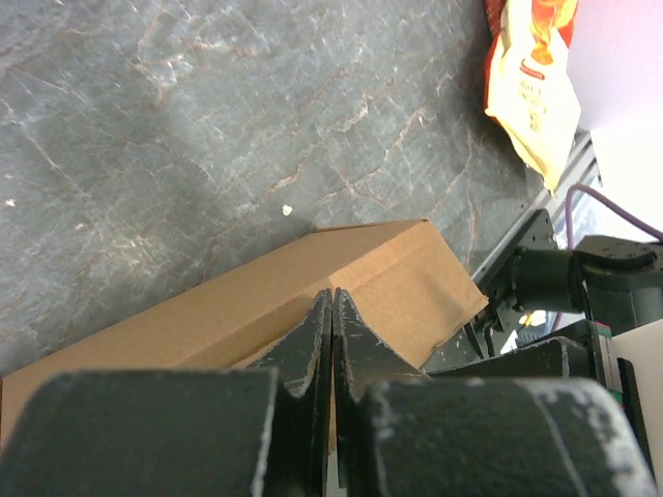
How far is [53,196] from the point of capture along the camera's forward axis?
0.581 feet

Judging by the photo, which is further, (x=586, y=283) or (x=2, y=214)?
(x=586, y=283)

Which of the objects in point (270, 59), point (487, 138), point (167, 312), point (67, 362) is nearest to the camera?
point (67, 362)

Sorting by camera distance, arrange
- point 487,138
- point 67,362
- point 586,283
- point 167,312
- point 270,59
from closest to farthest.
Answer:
point 67,362, point 167,312, point 270,59, point 586,283, point 487,138

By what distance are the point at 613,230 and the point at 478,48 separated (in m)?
0.41

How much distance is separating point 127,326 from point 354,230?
0.397 feet

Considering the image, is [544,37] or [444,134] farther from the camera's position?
[544,37]

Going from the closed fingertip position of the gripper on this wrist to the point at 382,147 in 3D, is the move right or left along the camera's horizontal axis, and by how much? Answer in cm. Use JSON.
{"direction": "right", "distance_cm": 3.7}

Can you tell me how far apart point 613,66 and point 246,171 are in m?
0.54

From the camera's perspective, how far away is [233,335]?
13.7cm

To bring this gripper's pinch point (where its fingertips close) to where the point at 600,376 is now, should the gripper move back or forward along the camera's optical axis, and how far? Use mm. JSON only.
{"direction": "back", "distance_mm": 18}

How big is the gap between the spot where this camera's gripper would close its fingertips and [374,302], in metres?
0.02

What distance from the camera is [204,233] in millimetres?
221

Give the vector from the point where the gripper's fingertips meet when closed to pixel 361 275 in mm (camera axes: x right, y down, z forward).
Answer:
(12, -9, 16)

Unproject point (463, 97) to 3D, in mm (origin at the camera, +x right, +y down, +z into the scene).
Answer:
(119, -144, 383)

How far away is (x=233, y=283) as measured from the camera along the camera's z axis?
0.20 m

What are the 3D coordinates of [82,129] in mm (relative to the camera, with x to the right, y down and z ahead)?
(-118, -55, 185)

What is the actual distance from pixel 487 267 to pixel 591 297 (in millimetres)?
92

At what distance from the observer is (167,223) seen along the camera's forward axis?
208 millimetres

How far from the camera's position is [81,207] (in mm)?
184

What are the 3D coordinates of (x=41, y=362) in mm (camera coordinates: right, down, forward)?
(-124, 48, 169)

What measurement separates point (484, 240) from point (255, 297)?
0.30 metres

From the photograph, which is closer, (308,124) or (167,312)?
(167,312)

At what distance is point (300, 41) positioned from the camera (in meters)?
0.26

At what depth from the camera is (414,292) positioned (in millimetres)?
175

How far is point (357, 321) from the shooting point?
112mm

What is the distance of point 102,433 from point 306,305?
119mm
